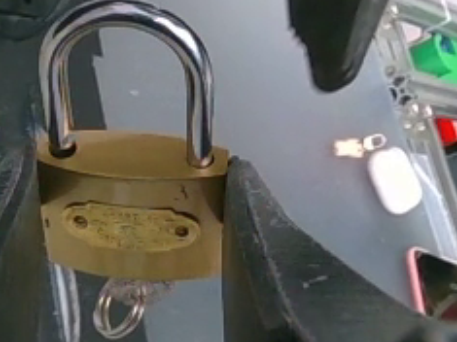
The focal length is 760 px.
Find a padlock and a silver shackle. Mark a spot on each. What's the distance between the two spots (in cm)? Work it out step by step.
Padlock: at (131, 197), depth ≈ 14.4 cm
Silver shackle: at (113, 12), depth ≈ 13.8 cm
Offset across the image ≈ 3.4 cm
Depth offset = 14.4 - 13.8 = 0.6 cm
Distance = √(offset across the image² + depth offset²) = √(3.4² + 0.6²) = 3.5 cm
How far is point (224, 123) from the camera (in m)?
0.550
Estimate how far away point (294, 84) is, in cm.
64.0
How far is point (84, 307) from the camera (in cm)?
40.2
